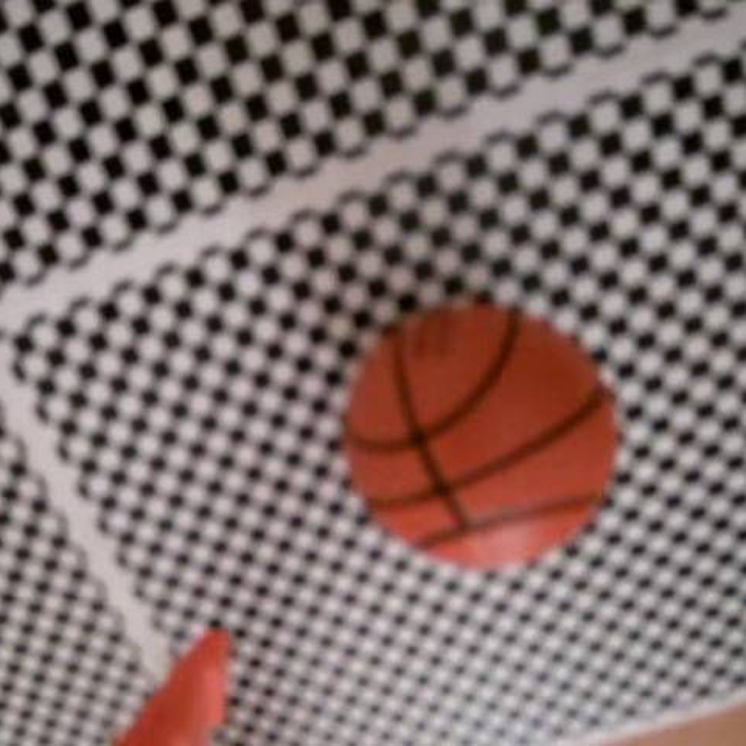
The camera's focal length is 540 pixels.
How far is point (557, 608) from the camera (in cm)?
17.3
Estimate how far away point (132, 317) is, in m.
0.146
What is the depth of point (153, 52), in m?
0.129
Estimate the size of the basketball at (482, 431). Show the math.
True span ≈ 5.1 cm
Endpoints: (439, 555), (523, 314)
Apparent span = sqrt((523 - 439)^2 + (555 - 314)^2) = 255 px
